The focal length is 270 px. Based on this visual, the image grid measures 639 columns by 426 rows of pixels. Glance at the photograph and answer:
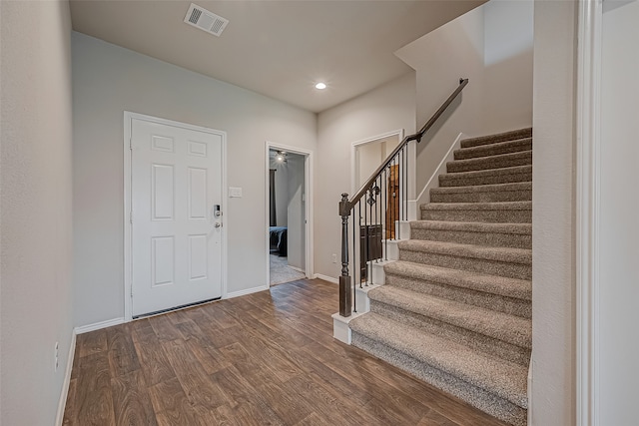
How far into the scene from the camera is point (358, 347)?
2121 mm

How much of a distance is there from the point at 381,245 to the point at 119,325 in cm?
267

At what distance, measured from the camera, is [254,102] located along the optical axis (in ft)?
11.8

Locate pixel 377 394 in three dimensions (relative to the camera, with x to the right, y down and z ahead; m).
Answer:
(0.35, 1.09, 1.61)

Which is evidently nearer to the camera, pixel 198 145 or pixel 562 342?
pixel 562 342

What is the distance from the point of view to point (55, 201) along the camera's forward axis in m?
1.48

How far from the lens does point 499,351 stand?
1613 millimetres

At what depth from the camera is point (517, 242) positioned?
209cm

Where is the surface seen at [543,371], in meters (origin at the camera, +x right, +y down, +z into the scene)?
(1.00, 0.71, 1.19)

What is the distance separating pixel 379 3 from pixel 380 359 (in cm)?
272

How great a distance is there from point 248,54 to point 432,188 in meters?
2.57

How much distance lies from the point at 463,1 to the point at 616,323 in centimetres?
231

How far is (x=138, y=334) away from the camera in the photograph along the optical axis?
240 centimetres

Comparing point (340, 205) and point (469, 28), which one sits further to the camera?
point (469, 28)

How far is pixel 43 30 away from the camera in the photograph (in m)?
1.19

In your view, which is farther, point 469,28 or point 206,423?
point 469,28

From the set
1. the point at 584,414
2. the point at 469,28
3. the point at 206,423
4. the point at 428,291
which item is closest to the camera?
the point at 584,414

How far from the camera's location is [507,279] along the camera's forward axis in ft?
6.18

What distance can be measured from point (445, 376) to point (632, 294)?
1.00 m

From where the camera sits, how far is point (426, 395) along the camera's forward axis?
1.60 m

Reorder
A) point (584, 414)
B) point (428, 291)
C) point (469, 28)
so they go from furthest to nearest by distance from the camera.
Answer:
point (469, 28) > point (428, 291) > point (584, 414)

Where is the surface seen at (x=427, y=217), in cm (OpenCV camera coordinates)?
(121, 6, 299)

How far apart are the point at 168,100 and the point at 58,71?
4.55 feet
